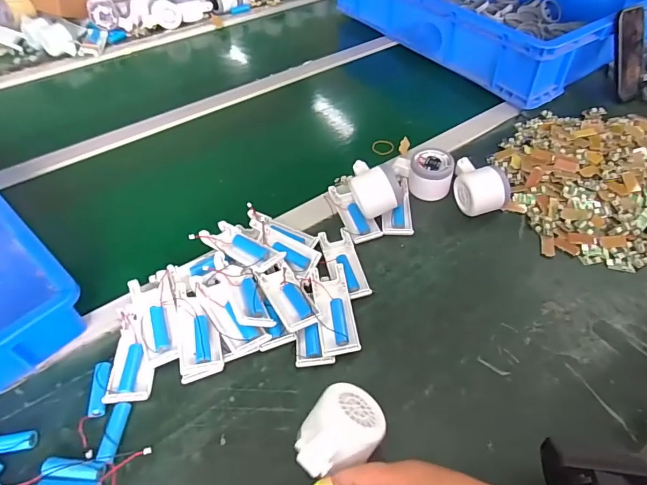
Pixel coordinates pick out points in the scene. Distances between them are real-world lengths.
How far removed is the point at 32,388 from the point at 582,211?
65.3cm

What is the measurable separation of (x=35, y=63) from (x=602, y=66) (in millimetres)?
1142

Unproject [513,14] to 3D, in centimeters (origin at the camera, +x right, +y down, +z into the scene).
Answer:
(41.1, -49.3, 85.9)

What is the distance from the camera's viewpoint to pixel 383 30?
0.907 metres

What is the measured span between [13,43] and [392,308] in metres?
1.016

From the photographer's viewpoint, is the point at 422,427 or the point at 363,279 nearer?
the point at 422,427

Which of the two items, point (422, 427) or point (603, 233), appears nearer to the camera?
point (422, 427)

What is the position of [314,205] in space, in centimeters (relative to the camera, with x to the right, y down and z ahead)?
(-1.0, -5.2, 59.0)

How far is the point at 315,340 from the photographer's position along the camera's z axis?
44.9 cm

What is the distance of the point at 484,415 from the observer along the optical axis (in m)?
0.397

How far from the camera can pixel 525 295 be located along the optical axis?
478 millimetres

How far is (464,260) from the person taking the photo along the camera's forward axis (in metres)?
0.514

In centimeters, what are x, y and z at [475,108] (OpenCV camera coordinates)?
(31.7, -27.8, 84.3)

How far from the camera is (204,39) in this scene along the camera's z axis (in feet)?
3.432

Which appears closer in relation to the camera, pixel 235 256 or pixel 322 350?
pixel 322 350

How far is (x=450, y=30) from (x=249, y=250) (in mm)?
571

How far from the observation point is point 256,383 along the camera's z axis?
0.439m

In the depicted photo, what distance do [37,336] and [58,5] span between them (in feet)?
2.839

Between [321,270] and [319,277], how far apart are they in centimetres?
1.5

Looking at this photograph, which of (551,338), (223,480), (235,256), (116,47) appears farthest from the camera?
(116,47)

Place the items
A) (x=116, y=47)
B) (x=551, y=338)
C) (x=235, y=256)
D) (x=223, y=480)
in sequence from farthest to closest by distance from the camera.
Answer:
(x=116, y=47) → (x=235, y=256) → (x=551, y=338) → (x=223, y=480)

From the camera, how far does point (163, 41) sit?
972 millimetres

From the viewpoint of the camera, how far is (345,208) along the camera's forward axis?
0.572m
